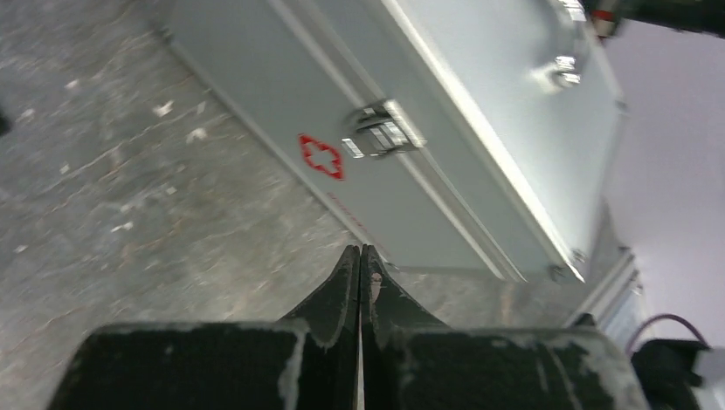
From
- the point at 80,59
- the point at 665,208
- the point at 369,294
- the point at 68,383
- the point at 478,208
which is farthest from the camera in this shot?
the point at 665,208

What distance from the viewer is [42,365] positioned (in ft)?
0.626

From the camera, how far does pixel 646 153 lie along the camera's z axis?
1.928 ft

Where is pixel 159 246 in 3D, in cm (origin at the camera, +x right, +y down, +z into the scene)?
(-12.3, 2.5, 22.8)

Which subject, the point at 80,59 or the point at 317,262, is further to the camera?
the point at 317,262

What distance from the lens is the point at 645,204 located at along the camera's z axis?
61.2 centimetres

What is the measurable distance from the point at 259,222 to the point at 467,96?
0.171 m

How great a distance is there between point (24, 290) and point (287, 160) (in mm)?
160

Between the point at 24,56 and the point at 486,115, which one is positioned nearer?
the point at 486,115

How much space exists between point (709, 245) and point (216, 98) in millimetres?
716

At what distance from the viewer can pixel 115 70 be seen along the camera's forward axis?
224 millimetres

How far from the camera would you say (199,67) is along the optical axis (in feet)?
0.809

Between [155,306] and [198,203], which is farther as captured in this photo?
[198,203]

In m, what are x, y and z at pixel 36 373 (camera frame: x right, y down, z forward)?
(-0.164, 0.085, 0.189)

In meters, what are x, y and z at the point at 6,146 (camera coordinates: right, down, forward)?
(-0.181, -0.030, 0.192)

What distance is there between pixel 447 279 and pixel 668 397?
0.237 metres

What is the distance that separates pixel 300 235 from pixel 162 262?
94 millimetres

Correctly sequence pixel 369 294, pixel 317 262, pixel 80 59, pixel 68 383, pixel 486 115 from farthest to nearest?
pixel 317 262
pixel 80 59
pixel 486 115
pixel 369 294
pixel 68 383

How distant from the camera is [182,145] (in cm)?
24.2

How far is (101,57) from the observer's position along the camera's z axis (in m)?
0.220

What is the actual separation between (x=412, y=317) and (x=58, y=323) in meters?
0.210

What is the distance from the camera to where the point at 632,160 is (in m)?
0.605

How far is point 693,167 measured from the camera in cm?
55.0
